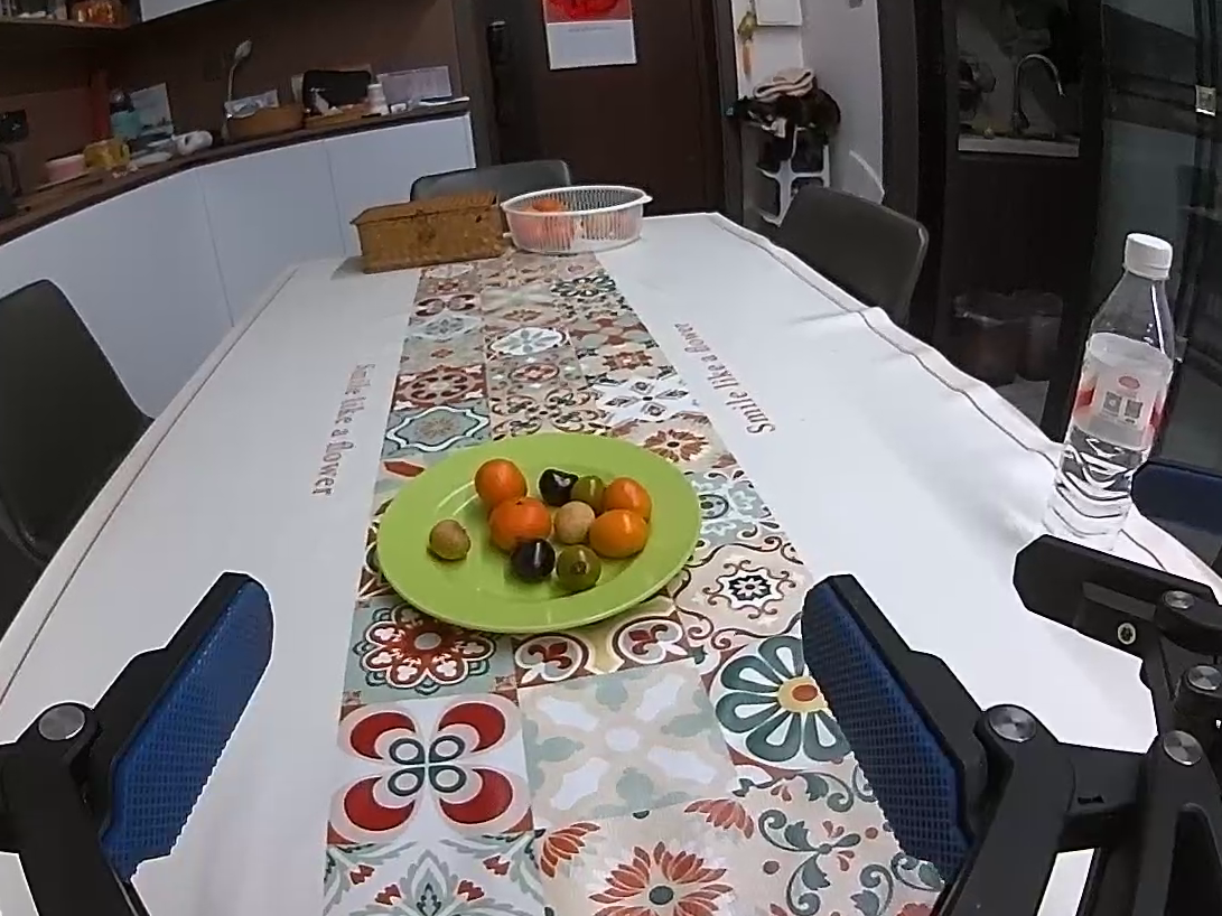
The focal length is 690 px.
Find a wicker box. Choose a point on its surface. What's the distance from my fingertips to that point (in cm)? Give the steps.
Where the fingertips would meet: pixel (535, 568), depth: about 13.1 cm
Wicker box: pixel (454, 226), depth: about 117.2 cm
Forward = object depth - fingertip depth = 117.2 - 13.1 = 104.1 cm
Right of the fingertips: about -14.3 cm
Down from the fingertips: about -31.6 cm
Total distance = sqrt(forward^2 + right^2 + down^2) = sqrt(104.1^2 + (-14.3)^2 + (-31.6)^2) = 109.7 cm
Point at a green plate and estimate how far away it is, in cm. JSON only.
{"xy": [473, 596], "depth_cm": 41.1}
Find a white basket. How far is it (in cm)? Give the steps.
Location: (603, 216)
Edge pixels: (507, 222), (642, 216)
Size in pixels = sqrt((642 - 507)^2 + (222 - 216)^2) = 135 px
Physical size: about 23.8 cm
Distance from the camera = focal length * physical size / size in pixels = 690 * 23.8 / 135 = 121.6 cm
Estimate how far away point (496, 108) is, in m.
2.400
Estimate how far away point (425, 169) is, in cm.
203.9
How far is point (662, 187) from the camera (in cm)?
259.8
